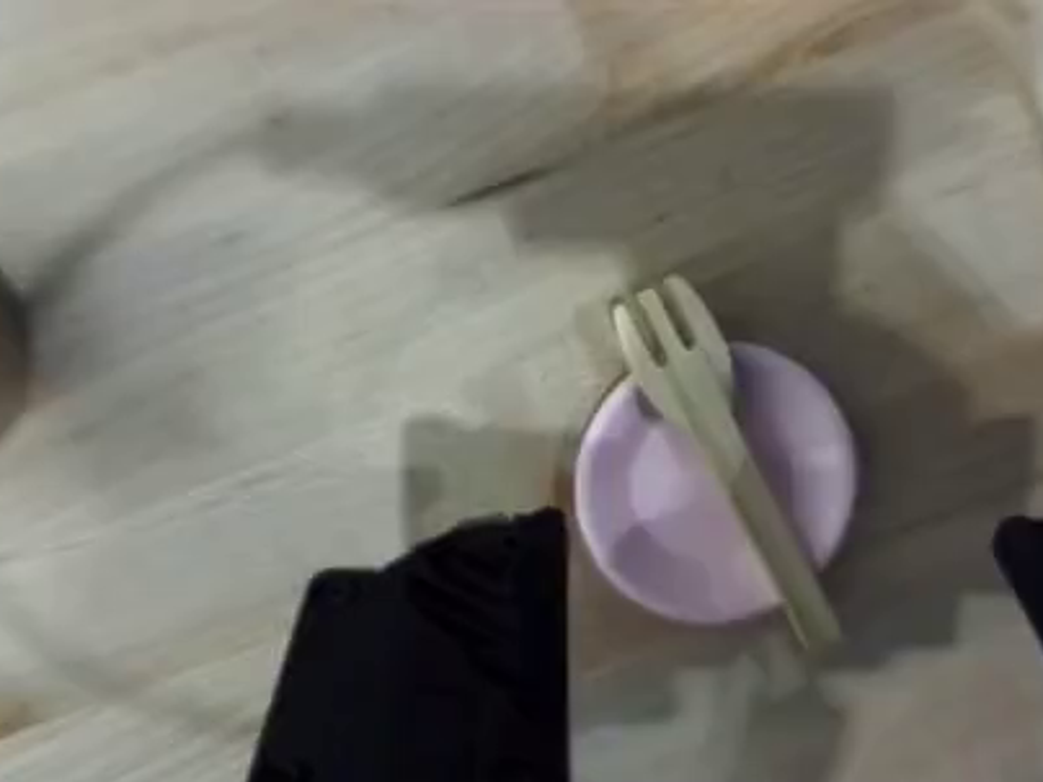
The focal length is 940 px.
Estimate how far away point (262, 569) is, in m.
0.263
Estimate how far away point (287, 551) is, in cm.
26.3
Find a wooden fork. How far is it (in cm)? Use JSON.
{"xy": [724, 465], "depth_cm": 25.2}
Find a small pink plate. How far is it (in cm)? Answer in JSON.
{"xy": [657, 517], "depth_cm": 26.7}
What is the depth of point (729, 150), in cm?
25.2
